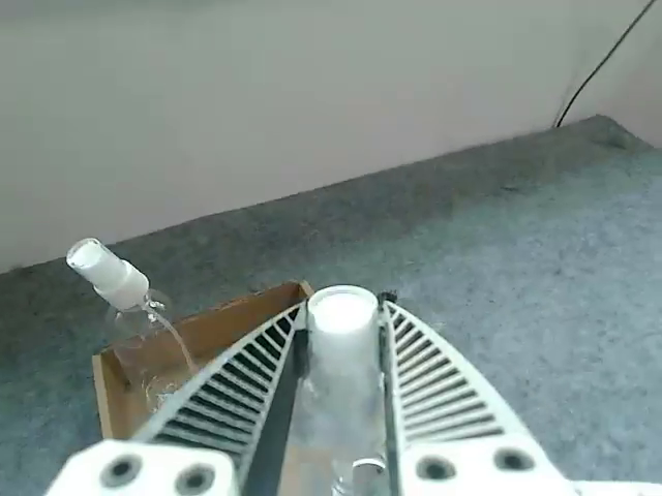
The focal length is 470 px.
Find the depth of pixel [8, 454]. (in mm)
About 294 millimeters from the camera.
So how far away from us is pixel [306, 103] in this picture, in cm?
43.8 centimeters or so.
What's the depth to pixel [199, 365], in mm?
Roughly 335 millimeters from the viewpoint.
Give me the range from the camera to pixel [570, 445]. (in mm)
301 millimeters.
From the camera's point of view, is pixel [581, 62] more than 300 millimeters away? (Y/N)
Y
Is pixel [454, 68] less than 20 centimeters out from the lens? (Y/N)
N
